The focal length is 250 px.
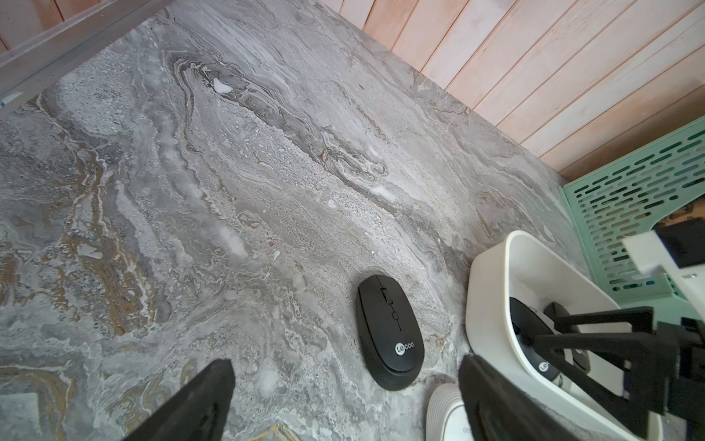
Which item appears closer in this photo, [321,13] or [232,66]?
[232,66]

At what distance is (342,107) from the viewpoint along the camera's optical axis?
1.150 ft

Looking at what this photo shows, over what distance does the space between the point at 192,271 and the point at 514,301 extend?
12.15 inches

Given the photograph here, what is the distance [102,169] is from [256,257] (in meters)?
0.136

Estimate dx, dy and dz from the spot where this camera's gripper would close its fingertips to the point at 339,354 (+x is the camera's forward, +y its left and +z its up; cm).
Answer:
(12.4, 0.6, -5.6)

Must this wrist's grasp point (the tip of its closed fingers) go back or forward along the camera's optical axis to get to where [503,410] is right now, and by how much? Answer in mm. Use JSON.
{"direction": "back", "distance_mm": 26}

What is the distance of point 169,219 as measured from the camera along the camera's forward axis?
0.672ft

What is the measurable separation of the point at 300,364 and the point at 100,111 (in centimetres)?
26.7

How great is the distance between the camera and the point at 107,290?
17.1 cm

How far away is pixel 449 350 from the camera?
0.878 ft

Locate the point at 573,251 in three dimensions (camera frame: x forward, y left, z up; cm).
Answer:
(46.7, -43.1, -4.7)

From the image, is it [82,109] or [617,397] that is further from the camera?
[82,109]

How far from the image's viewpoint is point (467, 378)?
0.089 m

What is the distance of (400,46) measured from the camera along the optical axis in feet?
1.528

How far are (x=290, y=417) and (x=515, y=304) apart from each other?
238 mm

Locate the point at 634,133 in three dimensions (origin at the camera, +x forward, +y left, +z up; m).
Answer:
(0.499, -0.583, 0.174)

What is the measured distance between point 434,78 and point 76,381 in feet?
1.991

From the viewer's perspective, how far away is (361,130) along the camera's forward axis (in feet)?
1.144

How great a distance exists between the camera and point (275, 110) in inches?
11.68

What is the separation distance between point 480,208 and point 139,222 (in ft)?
1.401

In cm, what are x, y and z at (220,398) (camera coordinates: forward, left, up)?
(8.4, 4.3, -5.5)

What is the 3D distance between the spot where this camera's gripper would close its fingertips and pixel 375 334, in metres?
0.126

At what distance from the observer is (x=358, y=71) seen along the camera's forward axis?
0.403 m

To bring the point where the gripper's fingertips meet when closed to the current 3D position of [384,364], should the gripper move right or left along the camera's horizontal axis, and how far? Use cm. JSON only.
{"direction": "right", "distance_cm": 3.1}

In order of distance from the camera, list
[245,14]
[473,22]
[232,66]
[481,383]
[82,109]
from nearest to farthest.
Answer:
[481,383] < [82,109] < [232,66] < [245,14] < [473,22]

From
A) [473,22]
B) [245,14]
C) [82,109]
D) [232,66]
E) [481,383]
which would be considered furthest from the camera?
[473,22]
